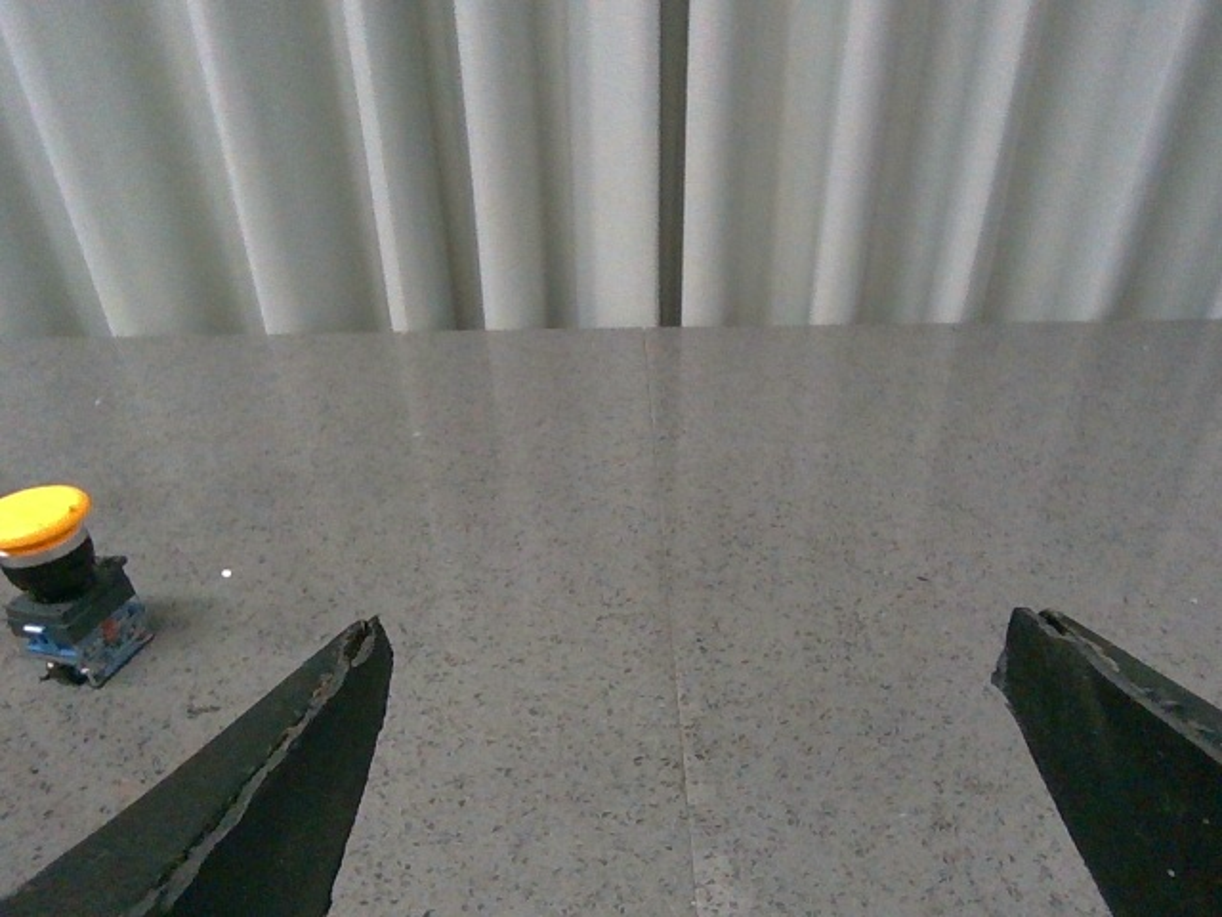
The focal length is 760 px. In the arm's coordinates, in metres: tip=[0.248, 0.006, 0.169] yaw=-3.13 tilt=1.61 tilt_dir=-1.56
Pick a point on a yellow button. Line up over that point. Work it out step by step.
Yellow button: at (41, 516)
Going straight down, the gripper lands: below the picture
Error right in the picture ≈ -0.229 m
Error up in the picture ≈ 0.168 m
Picture right, in the arm's axes = (cos(yaw), sin(yaw)) = (cos(-3.13), sin(-3.13)) = (-1.000, -0.012)
Picture up, in the arm's axes = (-sin(yaw), cos(yaw)) = (0.012, -1.000)
Move = error right · picture right + error up · picture up = -0.229 · (-1.000, -0.012) + 0.168 · (0.012, -1.000) = (0.231, -0.165) m
New position = tip + move = (0.248, 0.006) + (0.231, -0.165) = (0.479, -0.159) m
Distance to move = √(0.231² + (-0.165)²) = 0.284 m
Lined up already (within 0.02 m)? 0.284 ≥ 0.02, so no
